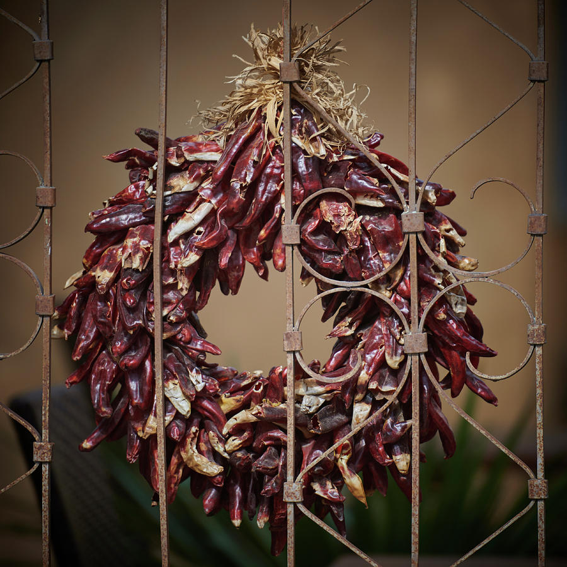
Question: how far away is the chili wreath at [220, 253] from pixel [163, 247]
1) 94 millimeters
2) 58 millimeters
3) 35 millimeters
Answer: 2)

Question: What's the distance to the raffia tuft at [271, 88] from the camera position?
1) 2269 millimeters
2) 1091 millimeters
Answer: 2)

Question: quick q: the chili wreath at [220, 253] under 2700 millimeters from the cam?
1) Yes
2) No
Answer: 1)

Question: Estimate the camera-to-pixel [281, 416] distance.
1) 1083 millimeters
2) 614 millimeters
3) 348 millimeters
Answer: 1)

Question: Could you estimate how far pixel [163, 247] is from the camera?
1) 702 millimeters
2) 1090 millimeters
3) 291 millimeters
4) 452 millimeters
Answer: 2)

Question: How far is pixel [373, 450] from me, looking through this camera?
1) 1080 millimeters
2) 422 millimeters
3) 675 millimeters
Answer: 1)

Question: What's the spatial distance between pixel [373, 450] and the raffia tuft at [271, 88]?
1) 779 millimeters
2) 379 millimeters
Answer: 2)

